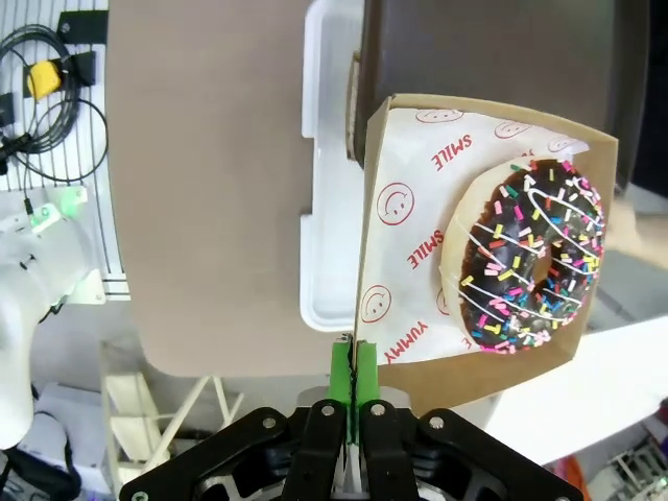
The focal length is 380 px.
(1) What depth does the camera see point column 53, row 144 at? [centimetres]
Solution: 50.5cm.
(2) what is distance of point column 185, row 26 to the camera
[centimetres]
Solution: About 36.8cm.
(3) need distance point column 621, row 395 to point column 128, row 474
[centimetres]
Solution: Looks like 173.1cm.
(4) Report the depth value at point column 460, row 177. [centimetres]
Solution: 15.4cm from the camera.
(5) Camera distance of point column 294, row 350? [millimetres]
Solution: 603mm or so.
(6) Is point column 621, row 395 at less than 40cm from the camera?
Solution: no
